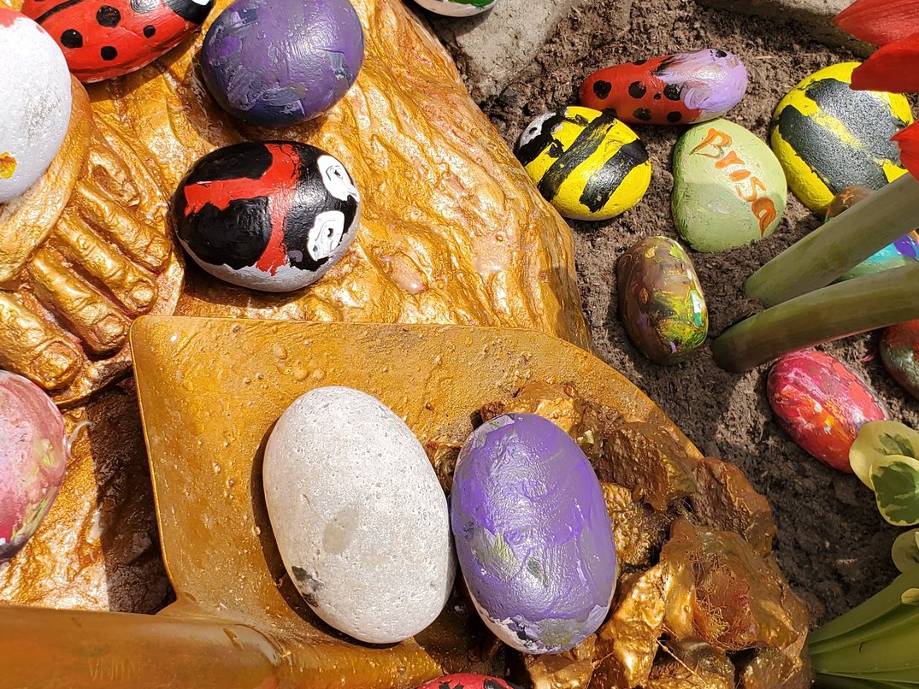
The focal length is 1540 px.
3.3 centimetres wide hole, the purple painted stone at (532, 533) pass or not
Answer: No.
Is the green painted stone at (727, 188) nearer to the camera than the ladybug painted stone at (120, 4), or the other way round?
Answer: the ladybug painted stone
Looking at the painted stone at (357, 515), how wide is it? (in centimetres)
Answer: About 7.4 centimetres, judging by the image.
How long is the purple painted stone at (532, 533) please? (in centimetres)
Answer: I'd put the purple painted stone at (532, 533) at 10.3 centimetres.
